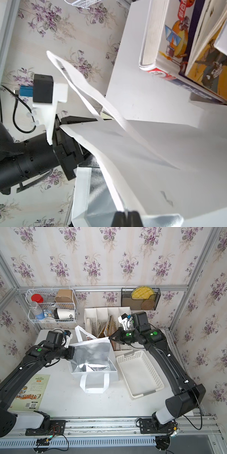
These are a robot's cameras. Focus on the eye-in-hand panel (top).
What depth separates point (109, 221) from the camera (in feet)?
0.92

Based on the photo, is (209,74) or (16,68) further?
(16,68)

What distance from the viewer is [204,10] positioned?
20.8 cm

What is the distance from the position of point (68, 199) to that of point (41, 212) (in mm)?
117

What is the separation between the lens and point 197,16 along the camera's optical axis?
0.857ft

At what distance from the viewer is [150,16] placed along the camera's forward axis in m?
0.26

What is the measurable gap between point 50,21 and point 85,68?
19.5 centimetres

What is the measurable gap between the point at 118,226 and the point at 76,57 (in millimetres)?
722

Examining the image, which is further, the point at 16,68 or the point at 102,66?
the point at 102,66

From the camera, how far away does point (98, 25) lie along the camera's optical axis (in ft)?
2.48

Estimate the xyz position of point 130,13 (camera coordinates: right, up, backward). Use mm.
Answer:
(72, 373, -743)

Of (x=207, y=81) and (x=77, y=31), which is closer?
(x=207, y=81)

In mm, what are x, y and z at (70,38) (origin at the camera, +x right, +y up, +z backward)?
(-159, 264, -716)

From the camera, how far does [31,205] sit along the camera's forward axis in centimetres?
78.4

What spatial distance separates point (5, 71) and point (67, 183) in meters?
0.50

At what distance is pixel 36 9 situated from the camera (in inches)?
25.26

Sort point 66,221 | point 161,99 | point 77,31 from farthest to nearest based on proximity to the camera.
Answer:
point 66,221, point 77,31, point 161,99

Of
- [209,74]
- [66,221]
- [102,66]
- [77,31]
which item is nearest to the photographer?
[209,74]

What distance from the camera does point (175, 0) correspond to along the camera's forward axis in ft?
0.79

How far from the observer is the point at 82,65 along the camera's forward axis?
760 millimetres

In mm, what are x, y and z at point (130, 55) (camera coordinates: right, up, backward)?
(67, 200, -690)

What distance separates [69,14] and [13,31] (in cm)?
19.5

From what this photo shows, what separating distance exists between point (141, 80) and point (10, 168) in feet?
1.49
